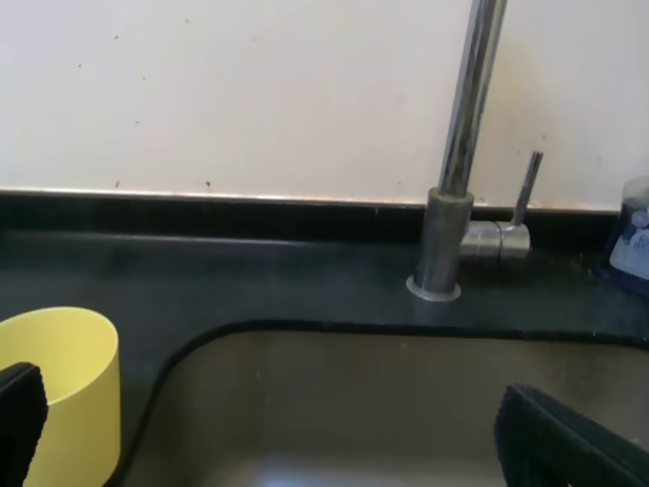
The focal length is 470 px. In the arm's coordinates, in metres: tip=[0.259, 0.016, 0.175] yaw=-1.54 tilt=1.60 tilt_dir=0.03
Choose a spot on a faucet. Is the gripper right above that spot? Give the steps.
Faucet: at (458, 237)
Going straight down, the gripper lands: below the picture
Error right in the picture ≈ 0.149 m
Error up in the picture ≈ 0.279 m
Picture right, in the arm's axes = (cos(yaw), sin(yaw)) = (cos(-1.54), sin(-1.54)) = (0.031, -1.000)
Picture up, in the arm's axes = (-sin(yaw), cos(yaw)) = (1.000, 0.031)
Move = error right * picture right + error up * picture up = 0.149 * (0.031, -1.000) + 0.279 * (1.000, 0.031) = (0.284, -0.140) m
Target = tip + move = (0.259, 0.016) + (0.284, -0.140) = (0.543, -0.124) m
Distance to move = sqrt(0.284^2 + (-0.140)^2) = 0.317 m
Lined up (within 0.02 m)? 0.317 >= 0.02, so no
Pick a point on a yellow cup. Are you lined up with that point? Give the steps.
Yellow cup: at (62, 337)
Going straight down, the gripper lands: below the picture
Error right in the picture ≈ -0.124 m
Error up in the picture ≈ 0.136 m
Picture right, in the arm's axes = (cos(yaw), sin(yaw)) = (cos(-1.54), sin(-1.54)) = (0.031, -1.000)
Picture up, in the arm's axes = (-sin(yaw), cos(yaw)) = (1.000, 0.031)
Move = error right * picture right + error up * picture up = -0.124 * (0.031, -1.000) + 0.136 * (1.000, 0.031) = (0.132, 0.128) m
Target = tip + move = (0.259, 0.016) + (0.132, 0.128) = (0.391, 0.144) m
Distance to move = sqrt(0.132^2 + 0.128^2) = 0.184 m
Lined up (within 0.02 m)? 0.184 >= 0.02, so no
